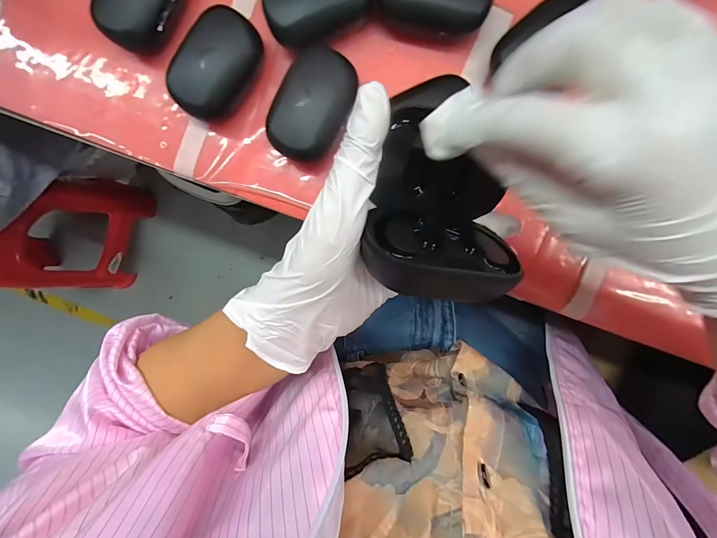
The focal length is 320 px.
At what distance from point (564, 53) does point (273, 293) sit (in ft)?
0.508

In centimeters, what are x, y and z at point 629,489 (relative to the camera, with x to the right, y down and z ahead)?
(13.6, 11.1, 16.3)

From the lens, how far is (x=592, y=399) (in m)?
0.236

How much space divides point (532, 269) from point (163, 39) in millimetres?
368

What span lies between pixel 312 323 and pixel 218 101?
0.693ft

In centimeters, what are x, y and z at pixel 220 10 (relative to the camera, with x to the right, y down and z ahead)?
(-10.7, -20.0, 25.0)

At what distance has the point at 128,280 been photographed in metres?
1.178

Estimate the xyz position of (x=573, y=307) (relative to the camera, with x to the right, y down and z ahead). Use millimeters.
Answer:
(185, 33, 279)

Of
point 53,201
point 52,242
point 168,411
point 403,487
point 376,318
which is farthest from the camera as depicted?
point 52,242

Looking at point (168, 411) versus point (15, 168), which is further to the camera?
point (15, 168)

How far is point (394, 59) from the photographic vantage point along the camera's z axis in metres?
0.271

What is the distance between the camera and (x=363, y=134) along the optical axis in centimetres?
15.1

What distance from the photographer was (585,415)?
0.677 feet

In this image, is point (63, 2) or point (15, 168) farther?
point (15, 168)

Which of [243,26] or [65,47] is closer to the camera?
[243,26]

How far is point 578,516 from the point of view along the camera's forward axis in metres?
0.155

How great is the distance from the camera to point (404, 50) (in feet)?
0.884

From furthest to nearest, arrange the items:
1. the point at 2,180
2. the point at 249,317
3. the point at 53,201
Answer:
the point at 53,201
the point at 2,180
the point at 249,317

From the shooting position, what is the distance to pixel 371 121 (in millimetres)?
150

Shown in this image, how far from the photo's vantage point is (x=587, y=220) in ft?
0.427

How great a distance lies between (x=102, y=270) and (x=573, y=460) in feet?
4.183

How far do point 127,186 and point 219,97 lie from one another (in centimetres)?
108.6

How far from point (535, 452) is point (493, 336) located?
0.582 feet
